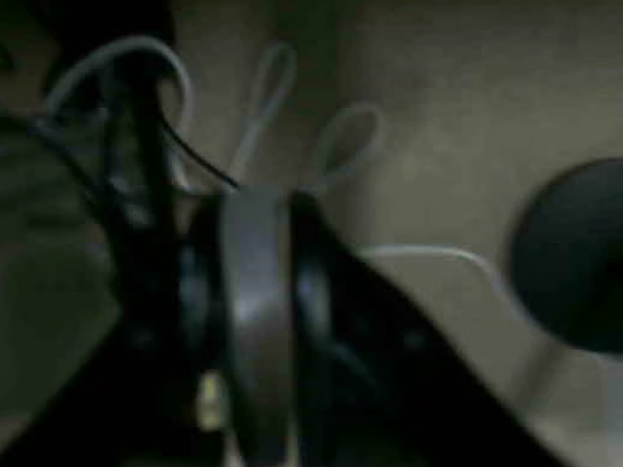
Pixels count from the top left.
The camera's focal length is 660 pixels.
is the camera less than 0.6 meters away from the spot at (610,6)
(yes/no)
Yes
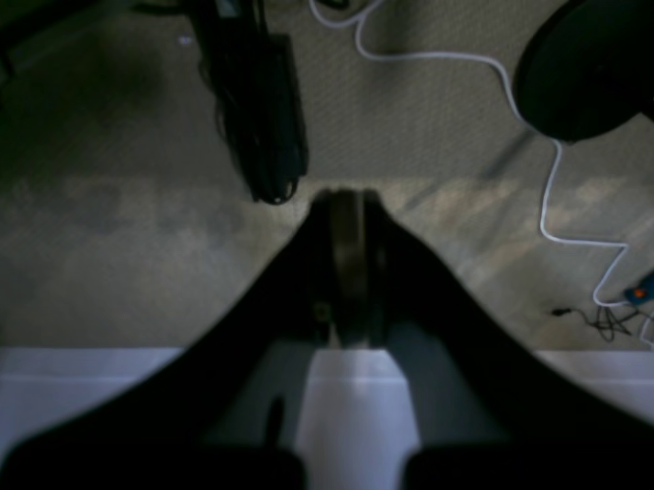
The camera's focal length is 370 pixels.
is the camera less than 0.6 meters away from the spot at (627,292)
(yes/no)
No
